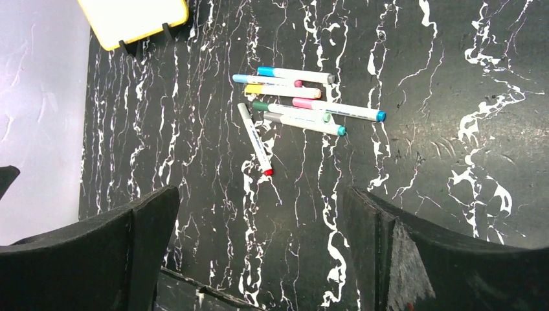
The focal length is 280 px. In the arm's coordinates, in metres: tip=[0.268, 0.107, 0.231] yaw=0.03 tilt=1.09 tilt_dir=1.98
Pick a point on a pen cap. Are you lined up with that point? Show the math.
Pen cap: pixel (261, 106)
Where the gripper would land, going straight down: (372, 186)
Gap right in the picture: about -0.150 m
Gap up in the picture: about 0.118 m
Picture right, in the arm's axes = (cos(yaw), sin(yaw)) = (cos(0.03), sin(0.03)) = (1.000, 0.030)
Picture up, in the arm's axes = (-sin(yaw), cos(yaw)) = (-0.030, 1.000)
Move = gap right * picture right + gap up * picture up = -0.150 * (1.000, 0.030) + 0.118 * (-0.030, 1.000) = (-0.154, 0.113) m
New position = tip + move = (0.268, 0.107) + (-0.154, 0.113) = (0.114, 0.220) m
Length of the move = sqrt((-0.154)^2 + 0.113^2) = 0.191 m
Lined up (within 0.02 m)? 0.191 >= 0.02, so no
